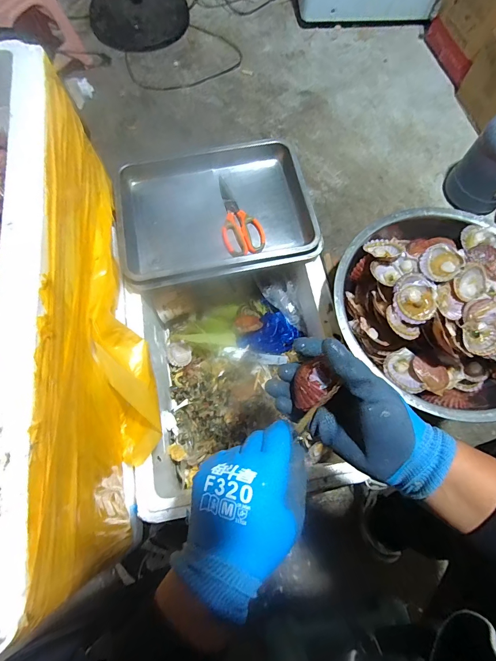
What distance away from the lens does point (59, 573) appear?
303 mm

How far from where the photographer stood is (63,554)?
31.3 cm

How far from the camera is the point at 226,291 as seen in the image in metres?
0.798

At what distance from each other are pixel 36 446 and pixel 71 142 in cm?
42.4

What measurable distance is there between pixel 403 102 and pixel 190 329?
1.185 metres

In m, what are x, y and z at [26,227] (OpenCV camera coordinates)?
(-0.233, -0.108, 0.360)

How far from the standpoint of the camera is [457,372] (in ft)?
1.929

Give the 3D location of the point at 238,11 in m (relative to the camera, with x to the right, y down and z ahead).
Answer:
(-0.039, -1.299, 1.402)

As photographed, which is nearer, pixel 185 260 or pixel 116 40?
pixel 185 260

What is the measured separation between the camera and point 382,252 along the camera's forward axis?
0.591 metres

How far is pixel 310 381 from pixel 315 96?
1.277 metres

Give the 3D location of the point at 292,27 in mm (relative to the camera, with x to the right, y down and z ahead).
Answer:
(185, -1242, 1407)

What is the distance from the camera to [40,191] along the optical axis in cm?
38.5

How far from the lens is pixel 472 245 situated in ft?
2.014

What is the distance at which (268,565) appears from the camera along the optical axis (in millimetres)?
266

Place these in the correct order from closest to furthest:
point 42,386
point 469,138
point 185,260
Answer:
point 42,386 → point 185,260 → point 469,138

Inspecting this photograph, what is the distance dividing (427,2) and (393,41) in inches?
6.08

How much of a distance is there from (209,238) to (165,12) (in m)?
1.257

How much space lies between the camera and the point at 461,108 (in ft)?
3.953

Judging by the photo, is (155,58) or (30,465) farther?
(155,58)

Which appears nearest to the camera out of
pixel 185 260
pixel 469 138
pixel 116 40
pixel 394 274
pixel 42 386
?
pixel 42 386

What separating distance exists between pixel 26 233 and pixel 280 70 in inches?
52.59

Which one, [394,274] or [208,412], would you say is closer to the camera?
[394,274]
